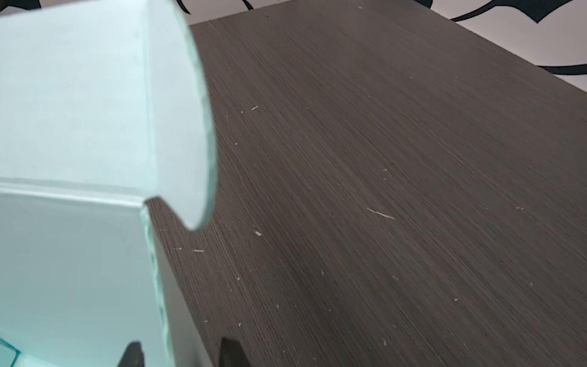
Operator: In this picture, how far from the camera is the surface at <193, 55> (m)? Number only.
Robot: 0.064
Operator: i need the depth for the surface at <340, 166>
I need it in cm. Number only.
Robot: 42.1
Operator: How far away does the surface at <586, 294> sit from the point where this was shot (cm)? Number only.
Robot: 36.4
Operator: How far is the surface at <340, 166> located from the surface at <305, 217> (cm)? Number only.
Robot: 7.9
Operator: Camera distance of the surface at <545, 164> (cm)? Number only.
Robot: 46.0
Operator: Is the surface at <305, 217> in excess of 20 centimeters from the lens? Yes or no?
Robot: Yes
